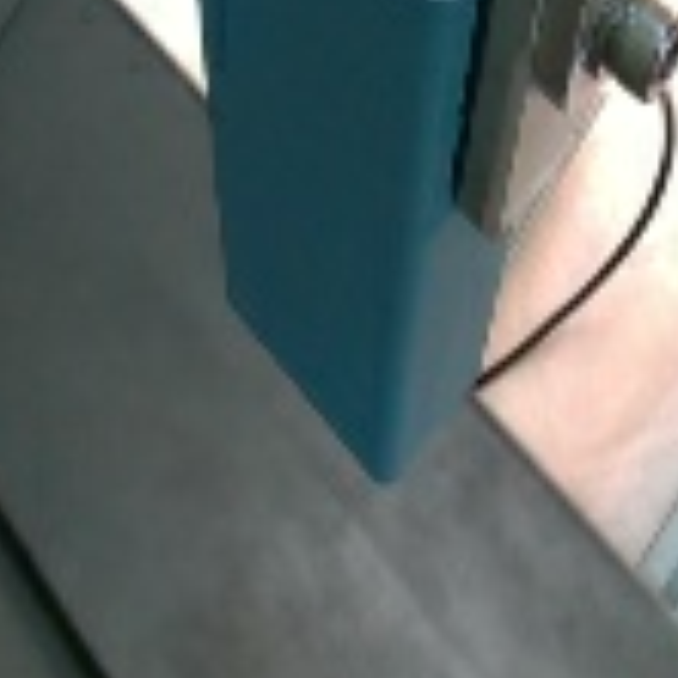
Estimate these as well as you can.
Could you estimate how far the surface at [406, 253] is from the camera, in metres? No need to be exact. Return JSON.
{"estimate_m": 0.14}
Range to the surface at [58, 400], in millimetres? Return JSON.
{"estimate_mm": 469}
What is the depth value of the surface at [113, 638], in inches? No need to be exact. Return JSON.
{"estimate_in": 17}
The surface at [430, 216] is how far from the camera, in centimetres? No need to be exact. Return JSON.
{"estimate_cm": 13}
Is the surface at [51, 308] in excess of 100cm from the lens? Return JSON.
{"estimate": false}
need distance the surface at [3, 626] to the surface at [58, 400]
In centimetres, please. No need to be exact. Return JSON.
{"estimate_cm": 9}
